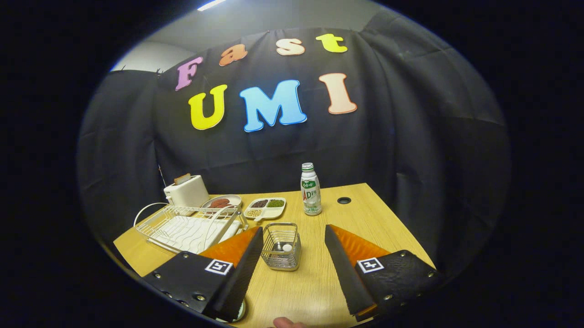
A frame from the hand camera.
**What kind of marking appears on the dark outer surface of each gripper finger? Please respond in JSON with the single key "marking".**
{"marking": "black-and-white square fiducial marker"}

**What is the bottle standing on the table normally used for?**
A bottle is normally used for holding and dispensing a liquid.

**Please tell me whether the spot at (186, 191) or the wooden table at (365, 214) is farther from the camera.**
My answer is the spot at (186, 191).

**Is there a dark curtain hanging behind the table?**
Yes, a dark curtain hangs behind the table.

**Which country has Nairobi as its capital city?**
Nairobi is the capital city of Kenya.

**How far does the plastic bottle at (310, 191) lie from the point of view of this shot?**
The plastic bottle at (310, 191) sits about 444 millimeters away.

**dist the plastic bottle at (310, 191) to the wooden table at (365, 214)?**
Estimated: 195 millimeters.

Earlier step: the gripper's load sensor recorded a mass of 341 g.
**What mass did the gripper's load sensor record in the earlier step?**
The load sensor recorded a mass of 341 g.

